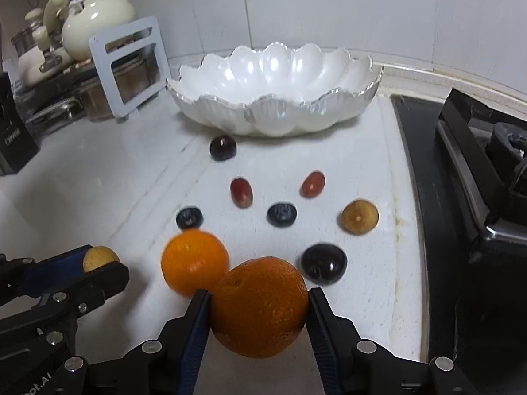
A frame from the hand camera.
If something were placed exactly halfway between the dark cherry at (222, 148) and the dark plum, would it appear to the left of the dark cherry at (222, 148)?
No.
Which direction, right or left, in the image should the dark plum be carried to place it onto the cream teapot?
Left.
Someone behind the camera has a finger on the dark cherry at (222, 148). Should I tell them to slide it left or right to reach the cream teapot?
Left.
